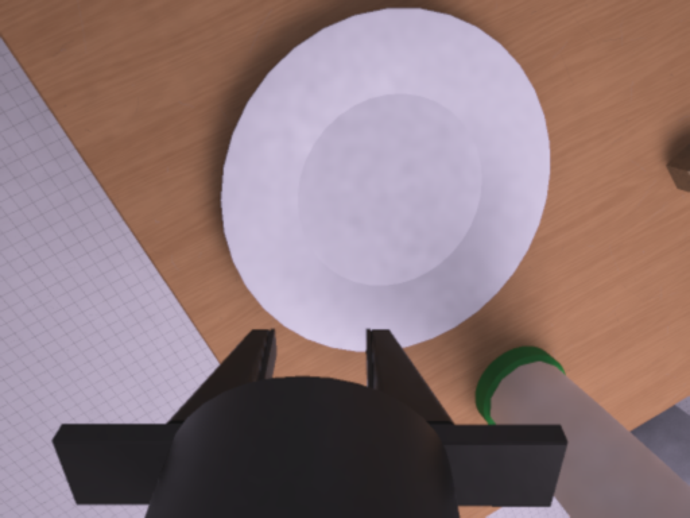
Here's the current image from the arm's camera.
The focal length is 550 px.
So how far away from us is the spot at pixel (646, 347) in this picture?

57.1 cm.

Estimate the camera's range to the plate at (386, 178).

41.4 cm.

How far does the spot at pixel (30, 259) lie from the point of view of this shot?

98.5 cm.

Guess how far the spot at pixel (661, 297) is from the lens.

55.1 cm.

20 cm: is the spot at pixel (322, 181) farther than that from the camera?

Yes.

Which is the closer of the two, the spot at pixel (101, 418) or the spot at pixel (549, 350)?

The spot at pixel (549, 350).

Find the distance between the spot at pixel (221, 157) and the camera.

37.7 cm.

